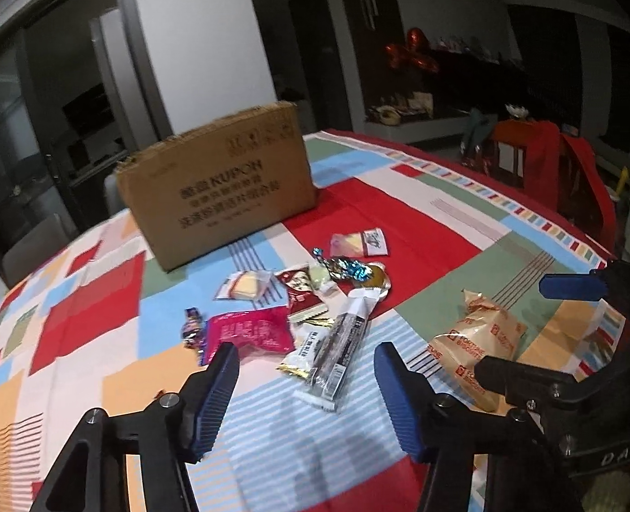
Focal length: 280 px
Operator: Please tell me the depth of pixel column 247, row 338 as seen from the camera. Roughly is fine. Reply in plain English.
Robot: 0.20m.
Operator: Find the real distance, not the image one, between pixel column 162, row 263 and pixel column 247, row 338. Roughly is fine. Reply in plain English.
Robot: 0.20m
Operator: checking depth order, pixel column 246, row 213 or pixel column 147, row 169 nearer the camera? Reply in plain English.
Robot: Pretty sure it's pixel column 147, row 169.
